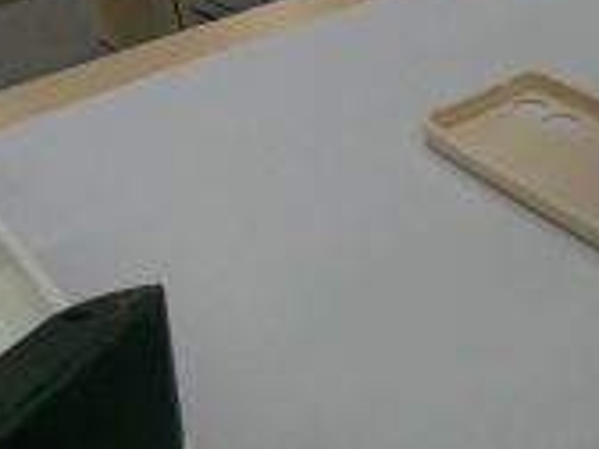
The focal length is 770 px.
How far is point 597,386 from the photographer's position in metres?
0.234

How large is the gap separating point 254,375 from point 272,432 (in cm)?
2.6

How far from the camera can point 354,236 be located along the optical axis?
0.319m

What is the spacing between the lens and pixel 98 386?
0.080m

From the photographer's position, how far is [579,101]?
0.377 m

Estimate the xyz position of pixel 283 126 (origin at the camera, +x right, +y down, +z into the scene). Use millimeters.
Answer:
(-6, -49, 402)

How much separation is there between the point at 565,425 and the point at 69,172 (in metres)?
0.265

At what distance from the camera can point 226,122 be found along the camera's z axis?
415mm

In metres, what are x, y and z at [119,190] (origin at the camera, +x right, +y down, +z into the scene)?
(-0.078, -0.015, 0.373)

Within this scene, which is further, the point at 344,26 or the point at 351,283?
the point at 344,26

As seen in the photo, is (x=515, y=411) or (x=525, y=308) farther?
(x=525, y=308)

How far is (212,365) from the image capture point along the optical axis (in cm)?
27.1

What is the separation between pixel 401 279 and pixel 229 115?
0.542 feet

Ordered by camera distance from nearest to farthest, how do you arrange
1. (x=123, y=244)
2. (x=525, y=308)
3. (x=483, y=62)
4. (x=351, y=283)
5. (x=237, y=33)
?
(x=525, y=308)
(x=351, y=283)
(x=123, y=244)
(x=483, y=62)
(x=237, y=33)

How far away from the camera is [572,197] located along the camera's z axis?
1.036 ft

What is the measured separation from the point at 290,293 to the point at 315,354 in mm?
35

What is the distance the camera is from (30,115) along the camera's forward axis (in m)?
0.491

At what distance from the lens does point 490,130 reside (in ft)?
1.219

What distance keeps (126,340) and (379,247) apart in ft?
0.758

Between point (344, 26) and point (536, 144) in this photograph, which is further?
point (344, 26)

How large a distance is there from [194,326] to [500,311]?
110mm

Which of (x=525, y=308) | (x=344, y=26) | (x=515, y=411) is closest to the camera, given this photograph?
(x=515, y=411)

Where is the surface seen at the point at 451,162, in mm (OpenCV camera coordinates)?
(71, -29, 355)
